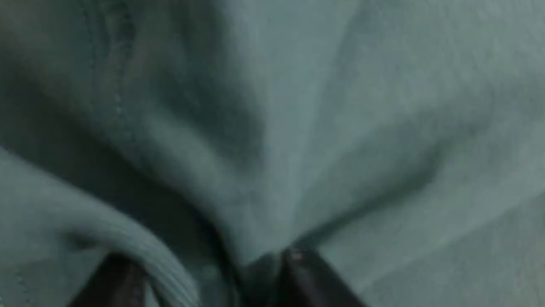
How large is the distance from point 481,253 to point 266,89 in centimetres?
7.4

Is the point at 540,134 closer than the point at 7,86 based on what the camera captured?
No

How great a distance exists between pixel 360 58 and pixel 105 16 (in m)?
0.046

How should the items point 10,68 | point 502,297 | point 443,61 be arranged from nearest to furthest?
point 10,68 → point 443,61 → point 502,297

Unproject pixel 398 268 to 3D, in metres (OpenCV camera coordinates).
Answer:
(0.026, 0.024, 0.158)

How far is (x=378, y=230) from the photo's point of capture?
147 millimetres

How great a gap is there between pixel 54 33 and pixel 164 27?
0.062 feet

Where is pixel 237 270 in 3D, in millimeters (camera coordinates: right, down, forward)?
(-5, 18, 113)

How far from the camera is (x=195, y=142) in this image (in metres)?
0.112

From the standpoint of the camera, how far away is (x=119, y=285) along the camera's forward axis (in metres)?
0.100

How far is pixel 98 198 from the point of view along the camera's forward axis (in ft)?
0.380

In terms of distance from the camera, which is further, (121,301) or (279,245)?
(279,245)

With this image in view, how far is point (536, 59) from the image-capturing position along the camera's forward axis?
5.61 inches

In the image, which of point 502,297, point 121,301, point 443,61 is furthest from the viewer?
point 502,297

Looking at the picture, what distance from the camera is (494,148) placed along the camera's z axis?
0.148 meters

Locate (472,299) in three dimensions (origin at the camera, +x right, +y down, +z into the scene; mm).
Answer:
(42, 31, 166)

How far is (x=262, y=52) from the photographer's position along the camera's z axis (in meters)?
0.113

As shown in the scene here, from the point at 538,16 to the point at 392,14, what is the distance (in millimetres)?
28

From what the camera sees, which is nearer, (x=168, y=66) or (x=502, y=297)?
(x=168, y=66)

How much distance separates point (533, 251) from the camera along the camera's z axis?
0.164 meters

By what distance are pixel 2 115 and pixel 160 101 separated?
0.029 metres

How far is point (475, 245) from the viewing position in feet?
0.532
